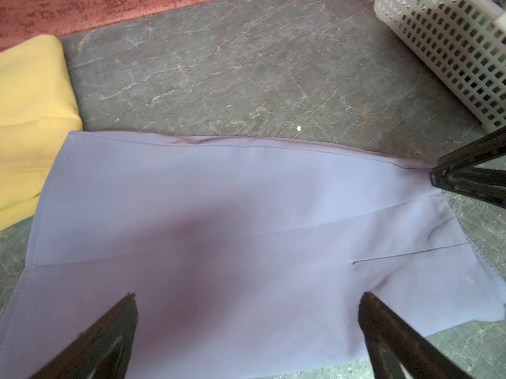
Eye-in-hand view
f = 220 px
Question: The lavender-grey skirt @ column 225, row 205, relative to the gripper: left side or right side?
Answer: From the hand's current position, the lavender-grey skirt @ column 225, row 205 is to the left.

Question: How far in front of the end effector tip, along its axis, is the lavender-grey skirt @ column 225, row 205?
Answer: In the pointing direction, the distance still to close between the jaws and the lavender-grey skirt @ column 225, row 205 is 5.8 inches.

